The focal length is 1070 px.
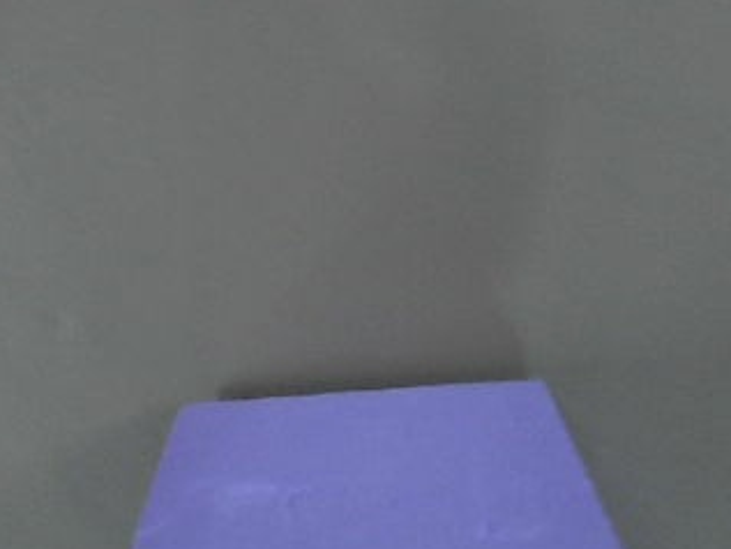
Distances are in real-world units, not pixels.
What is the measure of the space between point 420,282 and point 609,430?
0.141ft

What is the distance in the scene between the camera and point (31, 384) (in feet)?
0.620

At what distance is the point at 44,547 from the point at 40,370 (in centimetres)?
3.5

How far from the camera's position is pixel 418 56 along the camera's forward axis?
17.3 centimetres

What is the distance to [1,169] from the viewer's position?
17.7cm

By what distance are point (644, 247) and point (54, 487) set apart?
0.369ft

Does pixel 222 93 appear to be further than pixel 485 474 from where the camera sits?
Yes

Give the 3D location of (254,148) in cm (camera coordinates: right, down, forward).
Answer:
(-1.8, -2.1, 17.7)

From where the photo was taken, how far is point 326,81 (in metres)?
0.174

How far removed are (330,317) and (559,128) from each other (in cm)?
5.0

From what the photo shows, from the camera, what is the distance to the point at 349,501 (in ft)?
0.459

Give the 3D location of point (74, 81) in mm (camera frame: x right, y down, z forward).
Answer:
(-48, -32, 173)

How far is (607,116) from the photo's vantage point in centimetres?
17.7

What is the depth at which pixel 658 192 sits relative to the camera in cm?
18.1

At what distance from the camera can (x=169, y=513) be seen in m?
0.140

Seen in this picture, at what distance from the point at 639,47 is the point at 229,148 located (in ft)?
0.226

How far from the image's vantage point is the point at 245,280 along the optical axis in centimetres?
18.4

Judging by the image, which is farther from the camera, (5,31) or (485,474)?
(5,31)

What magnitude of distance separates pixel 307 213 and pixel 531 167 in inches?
1.50

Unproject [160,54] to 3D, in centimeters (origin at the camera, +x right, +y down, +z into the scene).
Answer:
(-3.4, -3.6, 17.2)
